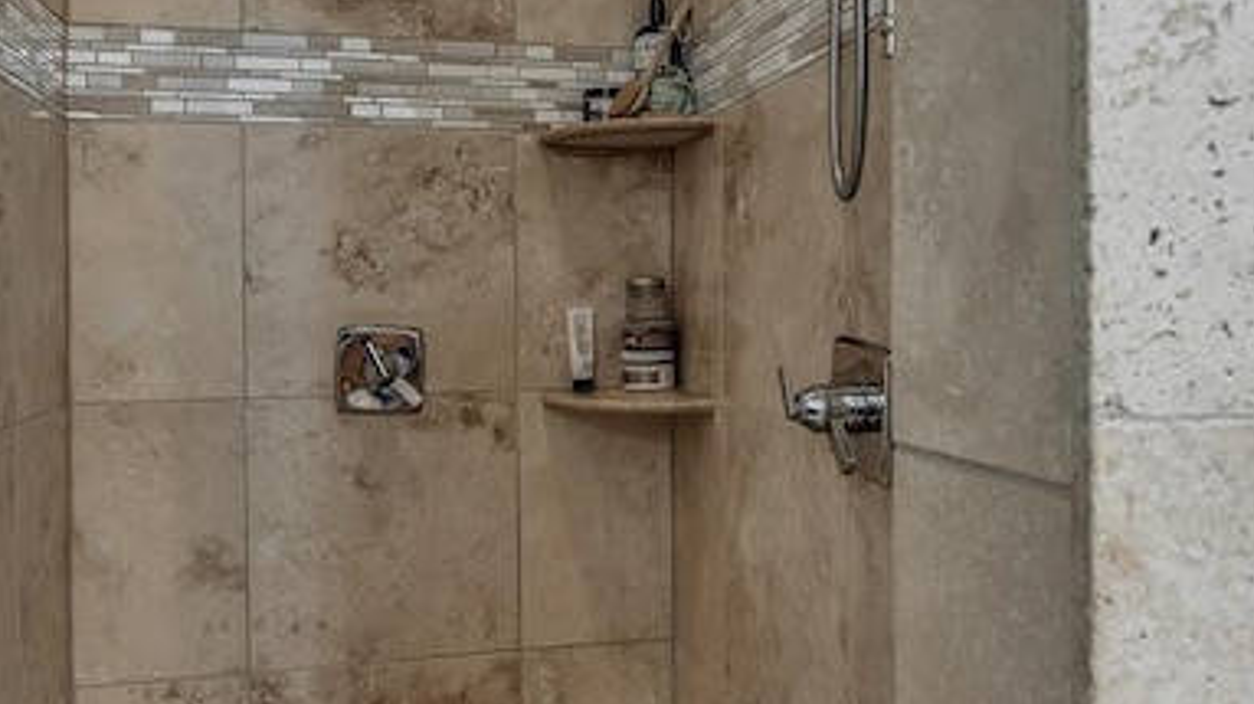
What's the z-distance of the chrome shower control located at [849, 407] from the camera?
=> It's 1.427 metres away.
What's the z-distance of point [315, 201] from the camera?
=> It's 2.080 metres away.
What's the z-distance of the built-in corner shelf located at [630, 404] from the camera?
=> It's 1.981 metres away.
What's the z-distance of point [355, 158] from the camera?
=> It's 2.089 metres away.
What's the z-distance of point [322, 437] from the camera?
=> It's 2.086 metres away.
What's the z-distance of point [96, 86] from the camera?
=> It's 2.001 metres away.
